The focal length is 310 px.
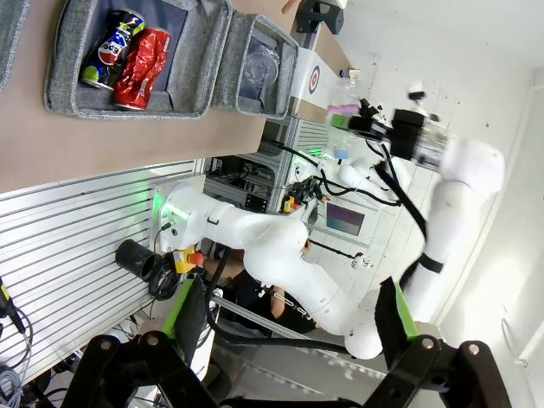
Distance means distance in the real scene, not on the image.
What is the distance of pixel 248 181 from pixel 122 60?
1.78 meters

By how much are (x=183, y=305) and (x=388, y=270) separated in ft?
11.81

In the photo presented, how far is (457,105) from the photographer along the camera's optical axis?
107.56 inches

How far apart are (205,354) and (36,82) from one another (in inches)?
51.41

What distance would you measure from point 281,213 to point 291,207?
92 millimetres

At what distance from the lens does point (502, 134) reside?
2.58 m

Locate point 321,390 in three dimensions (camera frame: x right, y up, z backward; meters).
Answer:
(0.532, -2.020, -2.960)

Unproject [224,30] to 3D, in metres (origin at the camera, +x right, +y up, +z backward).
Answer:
(-0.084, 0.307, -0.493)

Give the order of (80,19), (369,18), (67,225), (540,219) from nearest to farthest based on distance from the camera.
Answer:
(80,19) → (67,225) → (540,219) → (369,18)

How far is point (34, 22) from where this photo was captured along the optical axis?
0.800 feet

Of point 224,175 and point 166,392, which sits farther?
point 224,175

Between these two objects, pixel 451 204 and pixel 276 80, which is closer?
pixel 451 204

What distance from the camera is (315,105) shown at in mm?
2019

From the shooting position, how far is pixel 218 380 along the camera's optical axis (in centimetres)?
277.5

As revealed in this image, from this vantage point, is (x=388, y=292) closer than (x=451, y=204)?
Yes

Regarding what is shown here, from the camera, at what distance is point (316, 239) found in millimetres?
3513

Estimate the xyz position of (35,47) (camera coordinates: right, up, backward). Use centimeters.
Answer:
(-28.2, 18.8, -26.3)

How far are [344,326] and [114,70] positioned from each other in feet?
2.38

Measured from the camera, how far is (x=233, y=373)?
304.0 cm

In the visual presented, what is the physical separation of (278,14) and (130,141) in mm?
571

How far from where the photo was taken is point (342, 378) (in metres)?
3.11

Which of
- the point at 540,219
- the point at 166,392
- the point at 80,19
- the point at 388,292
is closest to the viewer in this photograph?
the point at 166,392

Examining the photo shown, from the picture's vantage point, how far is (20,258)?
460mm
